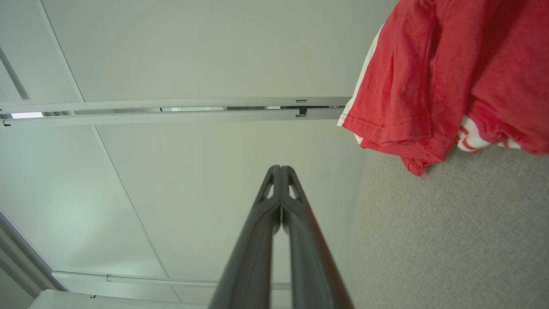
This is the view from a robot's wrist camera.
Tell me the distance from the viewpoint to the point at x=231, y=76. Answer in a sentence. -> I'd estimate 40.0 cm.
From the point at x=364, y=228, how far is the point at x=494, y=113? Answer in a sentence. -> It comes to 25.5 cm.
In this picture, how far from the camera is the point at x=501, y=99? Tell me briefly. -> 9.6 cm or so.
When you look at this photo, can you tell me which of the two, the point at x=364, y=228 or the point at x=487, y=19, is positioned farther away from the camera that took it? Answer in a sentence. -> That's the point at x=364, y=228.
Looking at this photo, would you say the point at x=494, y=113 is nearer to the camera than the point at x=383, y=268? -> Yes
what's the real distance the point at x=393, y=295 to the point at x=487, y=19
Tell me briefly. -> About 27.3 cm.
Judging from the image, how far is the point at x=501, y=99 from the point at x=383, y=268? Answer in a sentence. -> The distance is about 23.6 cm.
